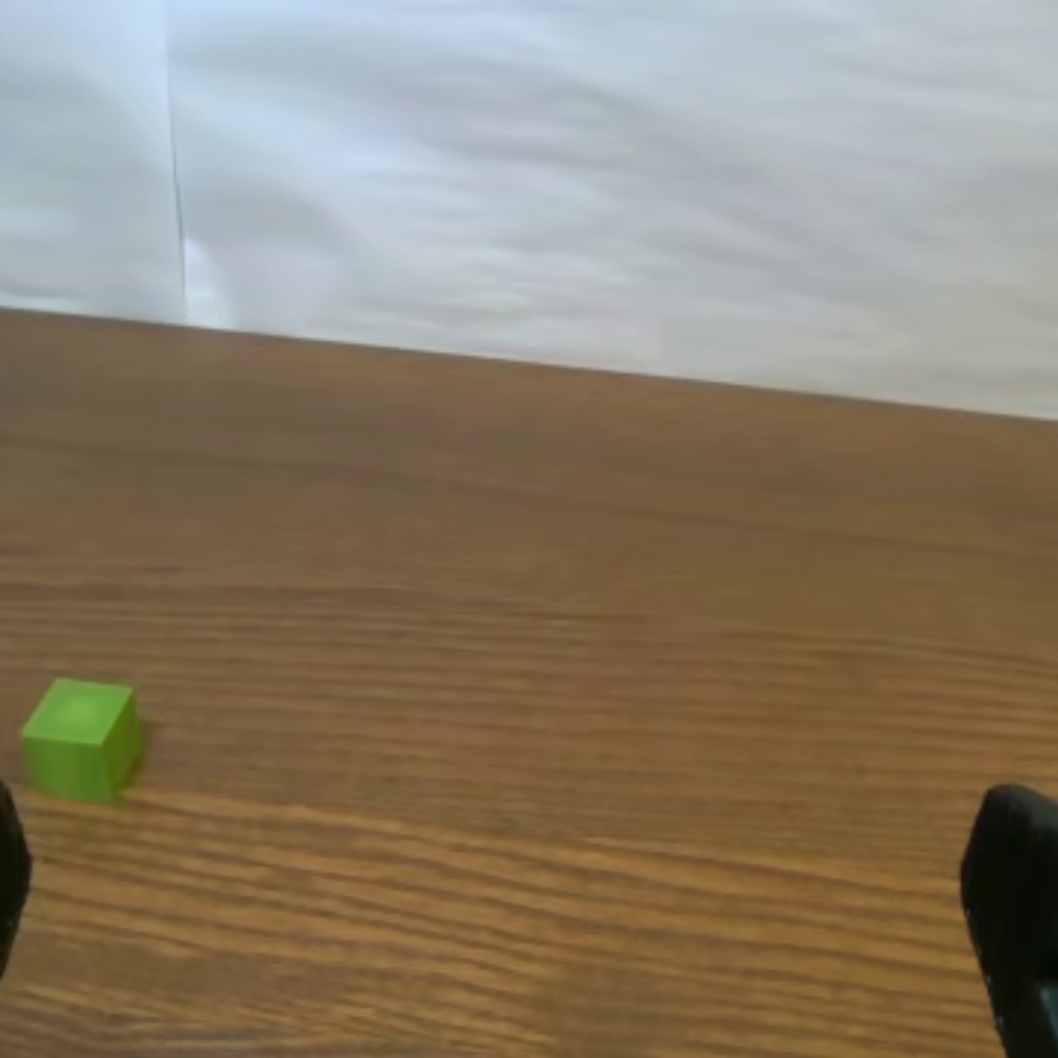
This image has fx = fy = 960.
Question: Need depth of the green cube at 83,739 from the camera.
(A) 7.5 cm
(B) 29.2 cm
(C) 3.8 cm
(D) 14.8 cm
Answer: (B)

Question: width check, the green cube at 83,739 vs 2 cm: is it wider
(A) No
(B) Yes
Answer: (B)

